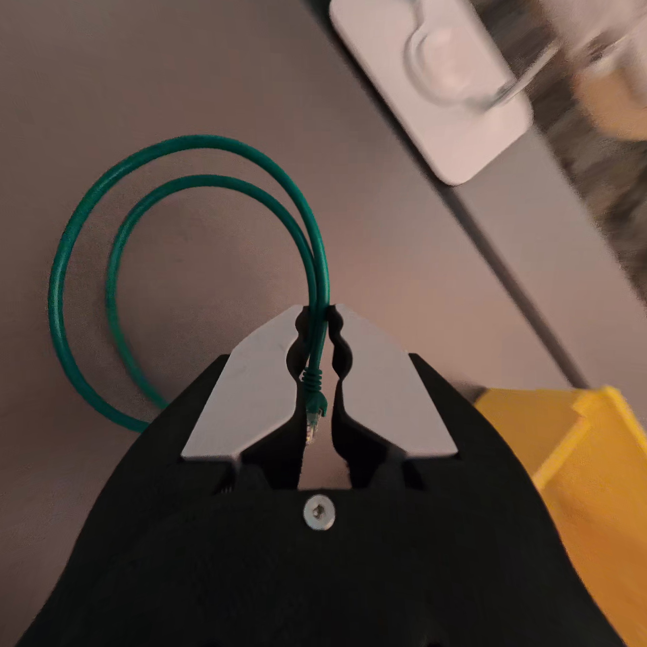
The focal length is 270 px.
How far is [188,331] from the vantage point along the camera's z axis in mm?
214

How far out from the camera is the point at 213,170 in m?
0.227

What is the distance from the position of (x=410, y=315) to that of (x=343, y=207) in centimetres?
12.4

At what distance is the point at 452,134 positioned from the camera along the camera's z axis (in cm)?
29.5

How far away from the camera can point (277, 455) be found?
7.0 cm

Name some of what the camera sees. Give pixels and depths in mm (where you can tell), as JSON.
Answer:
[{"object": "green ethernet cord", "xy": [69, 239]}, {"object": "yellow bin", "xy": [578, 490], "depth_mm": 278}]

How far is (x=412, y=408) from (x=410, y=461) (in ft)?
0.051

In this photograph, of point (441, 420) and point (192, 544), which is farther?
point (441, 420)

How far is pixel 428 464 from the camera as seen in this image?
2.44 inches

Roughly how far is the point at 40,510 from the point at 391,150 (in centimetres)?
40.8

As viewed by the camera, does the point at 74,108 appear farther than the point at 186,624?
Yes

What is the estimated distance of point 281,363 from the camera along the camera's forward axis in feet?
0.299

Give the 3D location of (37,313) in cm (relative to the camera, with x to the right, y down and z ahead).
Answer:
(-19.8, -0.7, 18.8)

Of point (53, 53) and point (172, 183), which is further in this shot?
point (53, 53)

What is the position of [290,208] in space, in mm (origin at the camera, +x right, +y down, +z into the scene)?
(-29, -102, 241)

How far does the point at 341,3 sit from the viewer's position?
266 mm

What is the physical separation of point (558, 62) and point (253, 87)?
217.0 cm

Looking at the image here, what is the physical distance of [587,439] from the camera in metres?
0.233
